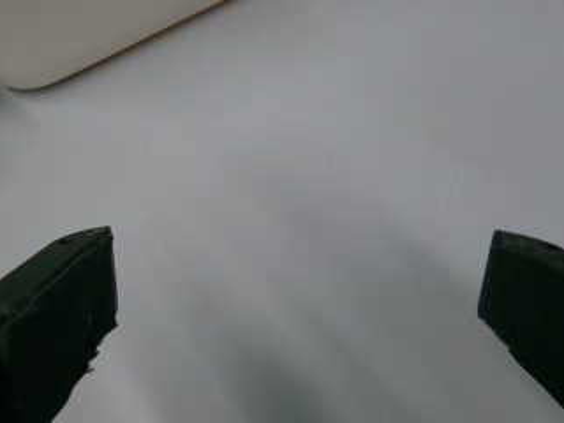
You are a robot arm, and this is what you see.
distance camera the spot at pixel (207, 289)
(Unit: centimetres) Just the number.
15.5
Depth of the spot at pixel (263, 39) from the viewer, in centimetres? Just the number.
26.0
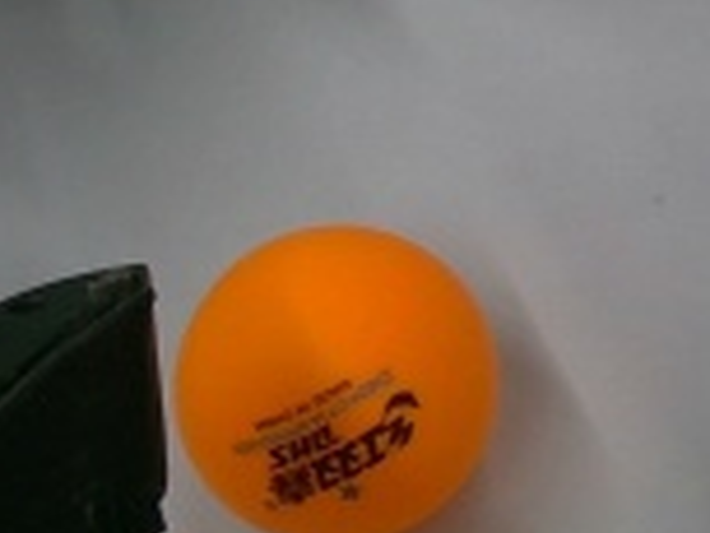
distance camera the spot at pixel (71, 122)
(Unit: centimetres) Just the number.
19.9
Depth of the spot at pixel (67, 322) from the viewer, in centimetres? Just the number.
7.3
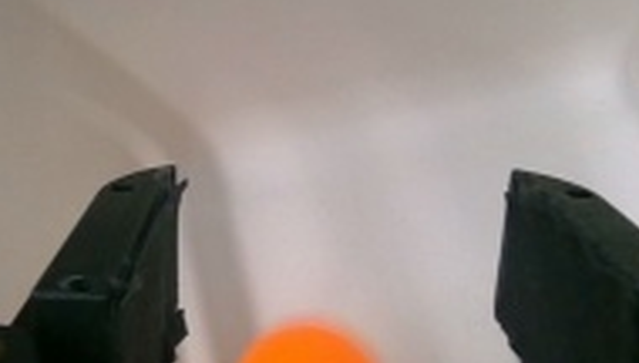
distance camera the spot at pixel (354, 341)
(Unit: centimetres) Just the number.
23.1
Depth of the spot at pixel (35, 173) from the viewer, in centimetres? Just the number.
18.1
